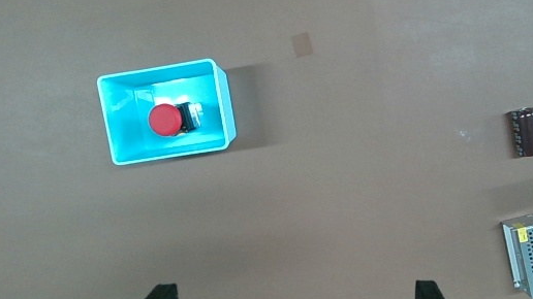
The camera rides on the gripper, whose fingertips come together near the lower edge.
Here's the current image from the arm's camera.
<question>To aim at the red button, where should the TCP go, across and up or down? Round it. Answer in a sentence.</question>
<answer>Lining the jaws up with the red button requires a translation of 17 cm left and 6 cm up.</answer>
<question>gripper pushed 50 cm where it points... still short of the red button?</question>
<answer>no</answer>
